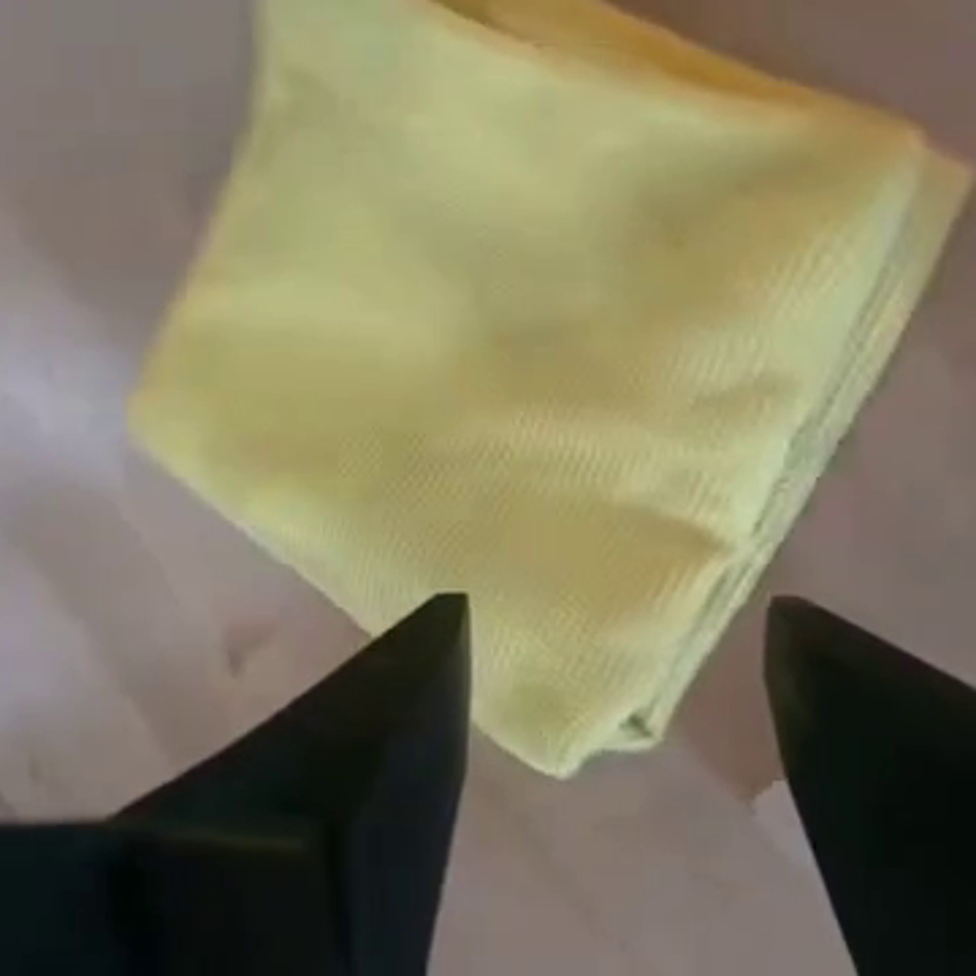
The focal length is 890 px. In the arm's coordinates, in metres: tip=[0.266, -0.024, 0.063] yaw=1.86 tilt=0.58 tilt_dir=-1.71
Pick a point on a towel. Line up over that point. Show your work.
Towel: pixel (532, 408)
Where the gripper would land: (801, 541)
Offset right in the picture ≈ -0.052 m
Offset up in the picture ≈ 0.025 m
Picture right, in the arm's axes = (cos(yaw), sin(yaw)) = (cos(1.86), sin(1.86)) = (-0.285, 0.958)
Picture up, in the arm's axes = (-sin(yaw), cos(yaw)) = (-0.958, -0.285)
Move = offset right × picture right + offset up × picture up = -0.052 × (-0.285, 0.958) + 0.025 × (-0.958, -0.285) = (-0.009, -0.057) m
New position = tip + move = (0.266, -0.024) + (-0.009, -0.057) = (0.257, -0.081) m
Length of the move = √((-0.009)² + (-0.057)²) = 0.058 m
Lined up before the move (within 0.02 m)? 0.058 ≥ 0.02, so no
